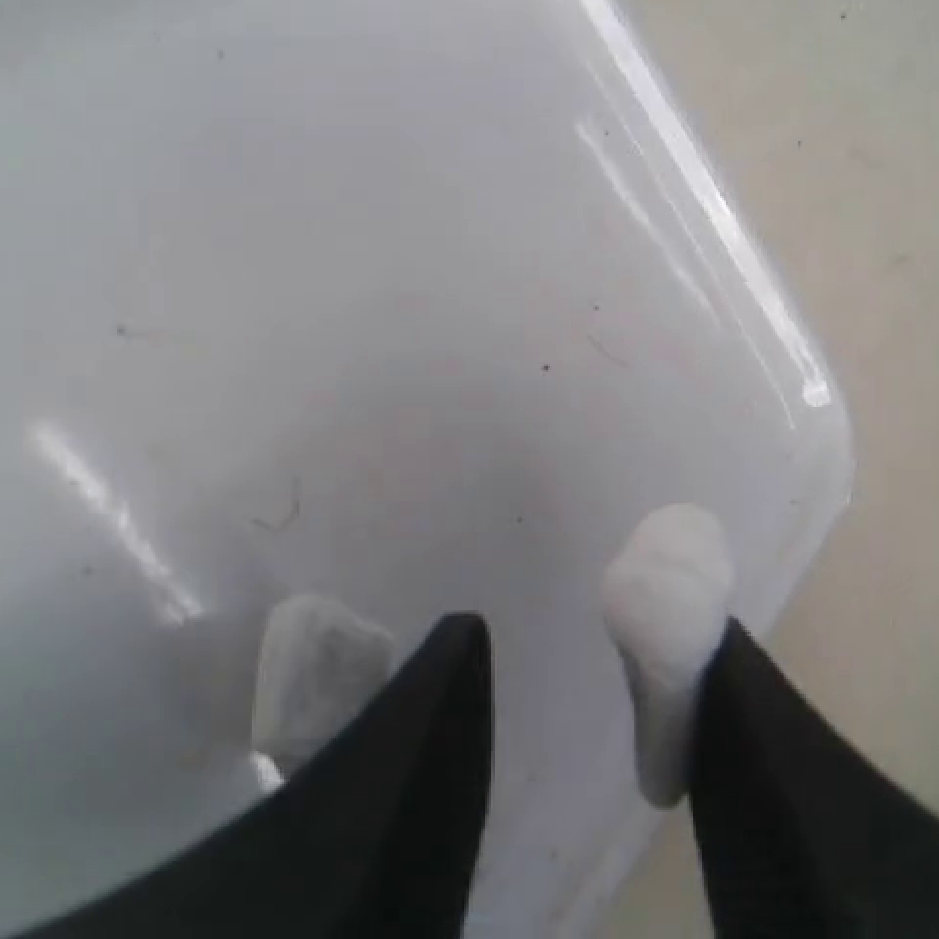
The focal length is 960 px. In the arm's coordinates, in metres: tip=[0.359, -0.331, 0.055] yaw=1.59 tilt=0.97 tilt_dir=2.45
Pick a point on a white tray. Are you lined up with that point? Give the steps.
White tray: at (366, 302)
Where the gripper would land if lowered vertically: (598, 682)
Offset right in the picture ≈ -0.003 m
Offset up in the picture ≈ 0.071 m
Picture right, in the arm's axes = (cos(yaw), sin(yaw)) = (cos(1.59), sin(1.59)) = (-0.019, 1.000)
Picture up, in the arm's axes = (-sin(yaw), cos(yaw)) = (-1.000, -0.019)
Move = offset right × picture right + offset up × picture up = -0.003 × (-0.019, 1.000) + 0.071 × (-1.000, -0.019) = (-0.071, -0.004) m
Target = tip + move = (0.359, -0.331) + (-0.071, -0.004) = (0.288, -0.335) m
Distance to move = √((-0.071)² + (-0.004)²) = 0.071 m
Lined up (within 0.02 m)? 0.071 ≥ 0.02, so no
